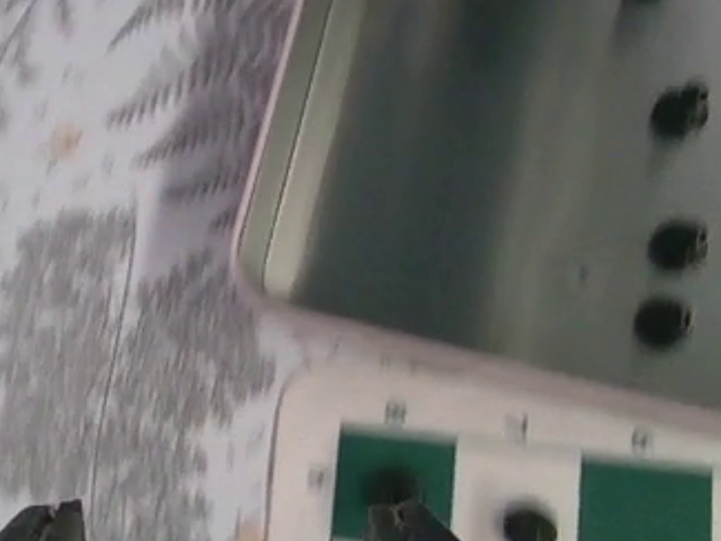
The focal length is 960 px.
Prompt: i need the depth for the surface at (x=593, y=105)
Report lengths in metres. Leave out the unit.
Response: 0.327

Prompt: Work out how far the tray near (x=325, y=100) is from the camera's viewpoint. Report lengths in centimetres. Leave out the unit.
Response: 33.5

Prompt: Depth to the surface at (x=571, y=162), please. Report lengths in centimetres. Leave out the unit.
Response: 32.4

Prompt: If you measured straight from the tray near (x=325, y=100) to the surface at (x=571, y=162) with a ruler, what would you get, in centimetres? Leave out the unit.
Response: 8.4

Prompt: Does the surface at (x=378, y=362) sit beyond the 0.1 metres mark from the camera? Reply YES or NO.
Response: YES

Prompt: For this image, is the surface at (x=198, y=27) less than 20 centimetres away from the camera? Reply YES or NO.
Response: NO

